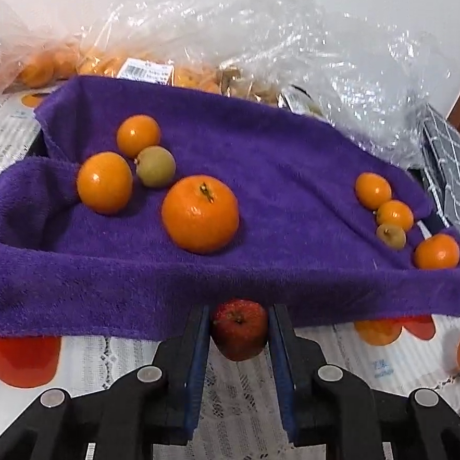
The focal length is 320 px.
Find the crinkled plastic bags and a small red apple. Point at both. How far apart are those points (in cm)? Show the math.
Crinkled plastic bags: pixel (253, 21), depth ≈ 34.1 cm
Small red apple: pixel (239, 330), depth ≈ 10.9 cm
Offset across the image ≈ 29.9 cm
Depth offset = 34.1 - 10.9 = 23.2 cm
Total distance = √(offset across the image² + depth offset²) = √(29.9² + 23.2²) = 37.8 cm
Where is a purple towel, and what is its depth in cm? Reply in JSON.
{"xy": [173, 291], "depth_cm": 12.6}
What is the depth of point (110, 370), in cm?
12.0
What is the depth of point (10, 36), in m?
0.218
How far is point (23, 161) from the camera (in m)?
0.137
